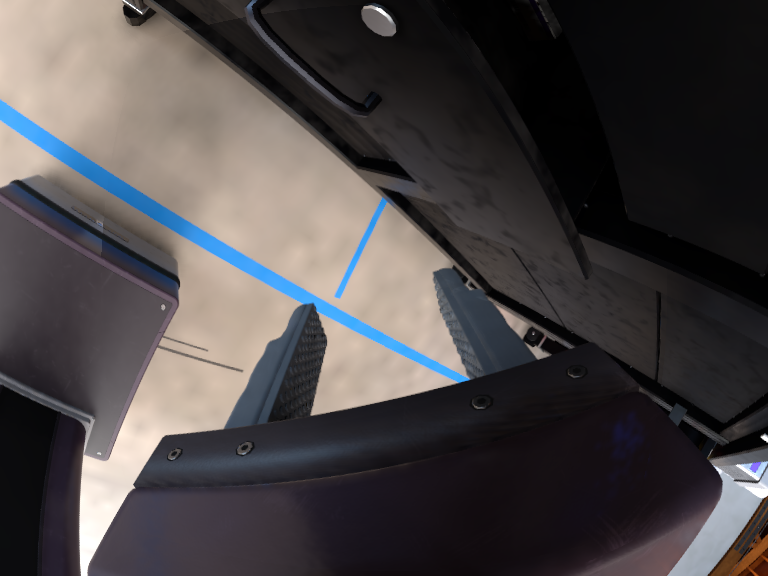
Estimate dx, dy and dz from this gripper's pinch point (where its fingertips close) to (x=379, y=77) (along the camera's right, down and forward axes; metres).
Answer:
(0.000, -0.137, 0.006)

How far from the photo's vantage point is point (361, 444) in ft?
0.208

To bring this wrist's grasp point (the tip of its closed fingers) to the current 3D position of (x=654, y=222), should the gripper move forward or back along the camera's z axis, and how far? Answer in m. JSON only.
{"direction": "forward", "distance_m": 0.045}

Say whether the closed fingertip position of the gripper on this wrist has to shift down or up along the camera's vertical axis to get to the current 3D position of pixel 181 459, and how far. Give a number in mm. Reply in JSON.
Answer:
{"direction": "down", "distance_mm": 29}

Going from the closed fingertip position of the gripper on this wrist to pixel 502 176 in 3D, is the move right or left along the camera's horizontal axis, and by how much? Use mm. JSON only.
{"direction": "right", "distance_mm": 79}

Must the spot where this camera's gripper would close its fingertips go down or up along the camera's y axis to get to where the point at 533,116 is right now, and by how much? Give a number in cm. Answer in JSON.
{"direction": "up", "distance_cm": 20.8}

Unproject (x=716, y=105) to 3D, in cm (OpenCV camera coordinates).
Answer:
(16.4, -9.0, 10.7)

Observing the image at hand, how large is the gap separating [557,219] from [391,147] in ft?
0.511

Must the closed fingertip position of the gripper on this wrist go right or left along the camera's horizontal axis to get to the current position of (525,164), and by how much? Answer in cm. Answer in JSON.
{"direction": "right", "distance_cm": 8.1}

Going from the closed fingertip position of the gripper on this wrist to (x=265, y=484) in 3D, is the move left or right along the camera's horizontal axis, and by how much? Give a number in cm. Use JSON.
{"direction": "left", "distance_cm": 1.9}

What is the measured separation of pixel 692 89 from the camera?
0.112 metres

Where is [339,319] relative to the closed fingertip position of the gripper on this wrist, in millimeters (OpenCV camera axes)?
(-124, 80, 839)

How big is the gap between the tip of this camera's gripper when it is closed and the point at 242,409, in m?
0.097

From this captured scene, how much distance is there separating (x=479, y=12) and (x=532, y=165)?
24.7 cm

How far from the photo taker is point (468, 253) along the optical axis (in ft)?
2.736

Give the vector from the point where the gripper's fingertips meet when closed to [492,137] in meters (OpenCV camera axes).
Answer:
(0.062, -0.092, -0.006)

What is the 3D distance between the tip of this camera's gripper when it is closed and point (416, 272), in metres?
0.931

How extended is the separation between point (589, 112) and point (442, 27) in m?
0.279

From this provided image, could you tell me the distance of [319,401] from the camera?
1.108 m

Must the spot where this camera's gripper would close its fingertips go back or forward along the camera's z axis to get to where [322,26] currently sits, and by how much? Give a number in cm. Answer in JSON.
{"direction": "back", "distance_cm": 1.9}
